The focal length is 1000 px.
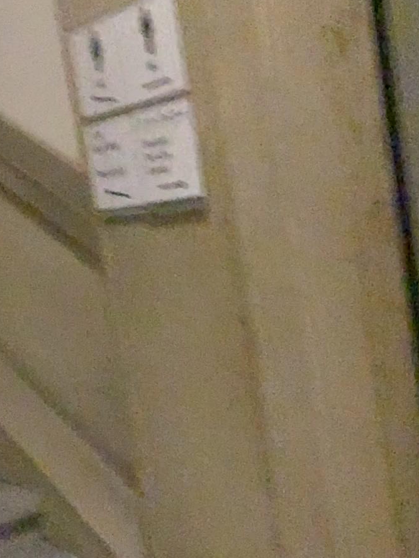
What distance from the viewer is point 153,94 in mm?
2105

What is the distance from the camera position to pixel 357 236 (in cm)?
198

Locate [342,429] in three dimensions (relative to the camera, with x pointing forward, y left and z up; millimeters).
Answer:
(2093, -275, -312)

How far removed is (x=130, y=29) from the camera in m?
2.12

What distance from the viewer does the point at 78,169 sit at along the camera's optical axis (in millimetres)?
2472

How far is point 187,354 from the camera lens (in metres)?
2.18

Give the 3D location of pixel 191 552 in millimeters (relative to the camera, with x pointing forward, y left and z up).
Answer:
(2327, 42, -637)

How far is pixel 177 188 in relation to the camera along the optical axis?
2.11 metres

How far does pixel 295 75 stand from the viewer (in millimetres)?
2013

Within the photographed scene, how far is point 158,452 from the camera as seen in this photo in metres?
2.36

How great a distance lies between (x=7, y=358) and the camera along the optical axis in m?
3.28
